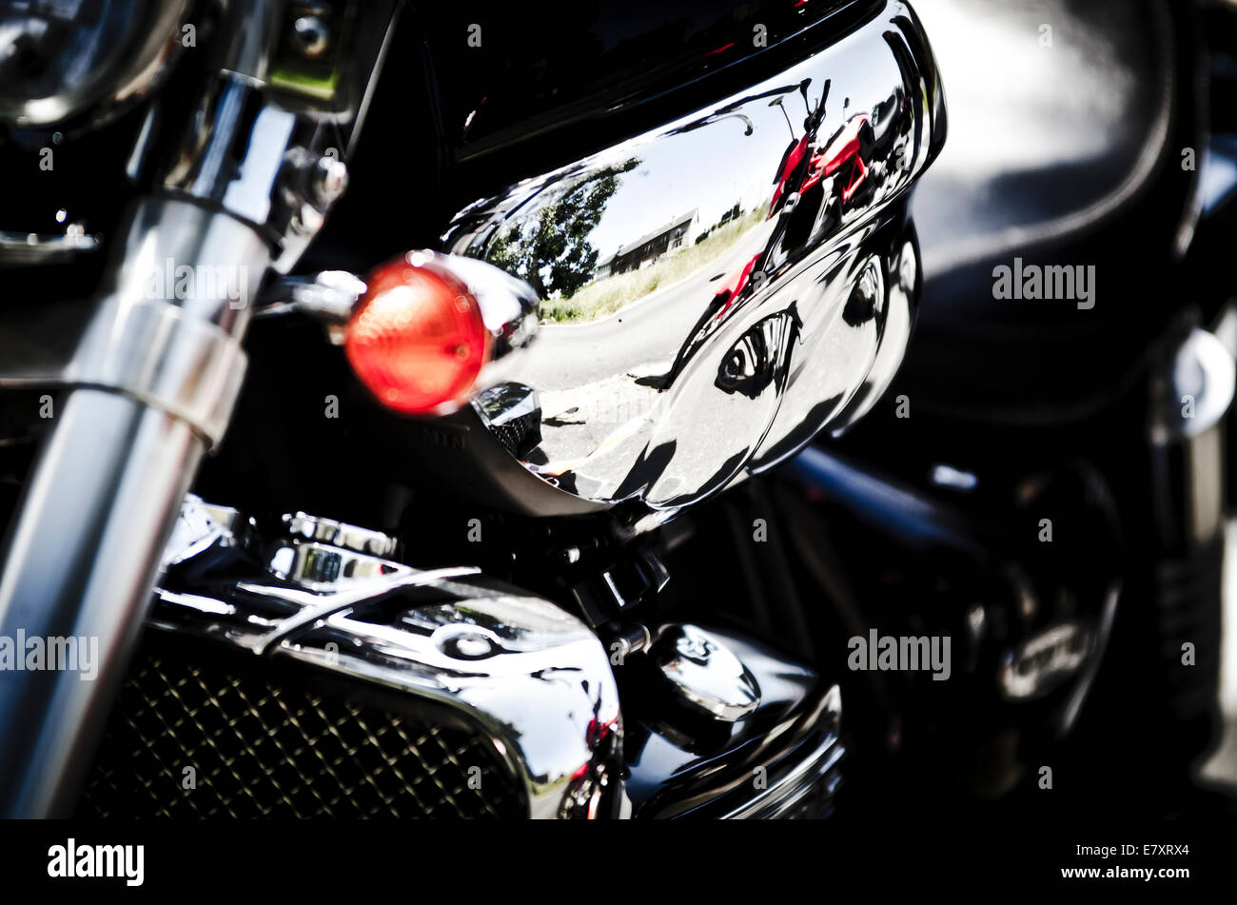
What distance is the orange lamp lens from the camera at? The distance between the camera and the orange lamp lens comes out to 75 centimetres.
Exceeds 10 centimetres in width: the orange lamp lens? Nope.
